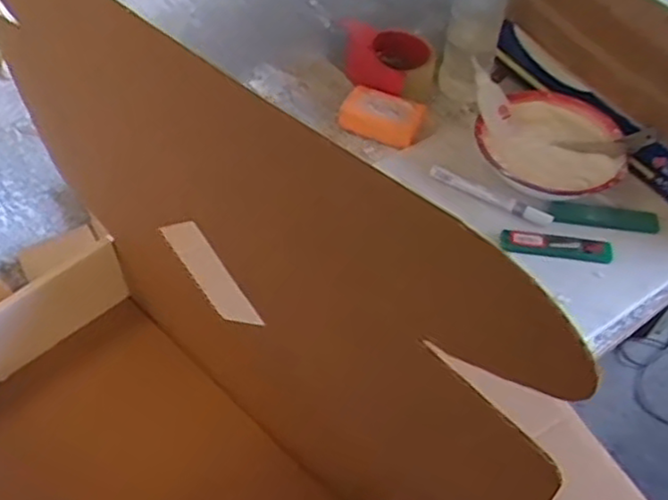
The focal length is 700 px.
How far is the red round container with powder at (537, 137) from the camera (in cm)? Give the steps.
Edge pixels: (474, 137), (623, 137)
Physical size across the view ≈ 16.6 cm
Size in the image = 623 - 474 = 149 px
Distance from the camera = focal length * physical size / size in the image = 700 * 16.6 / 149 = 78.0 cm
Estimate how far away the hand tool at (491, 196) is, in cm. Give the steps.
Edge pixels: (430, 170), (551, 222)
Physical size across the view ≈ 14.4 cm
Size in the image = sqrt((551 - 430)^2 + (222 - 170)^2) = 132 px
Distance from the camera = focal length * physical size / size in the image = 700 * 14.4 / 132 = 76.4 cm
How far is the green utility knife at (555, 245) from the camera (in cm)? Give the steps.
Edge pixels: (499, 239), (612, 253)
Physical size across the view ≈ 11.9 cm
Size in the image = sqrt((612 - 499)^2 + (253 - 239)^2) = 114 px
Distance from the camera = focal length * physical size / size in the image = 700 * 11.9 / 114 = 73.1 cm
